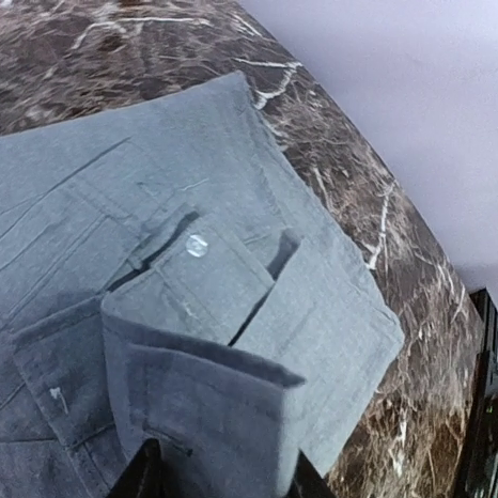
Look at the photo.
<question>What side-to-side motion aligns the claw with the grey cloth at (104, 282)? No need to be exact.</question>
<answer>5 cm to the left</answer>
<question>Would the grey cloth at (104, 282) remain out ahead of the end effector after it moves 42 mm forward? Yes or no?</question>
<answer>Yes</answer>
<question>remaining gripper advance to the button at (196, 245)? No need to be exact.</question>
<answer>11 cm</answer>
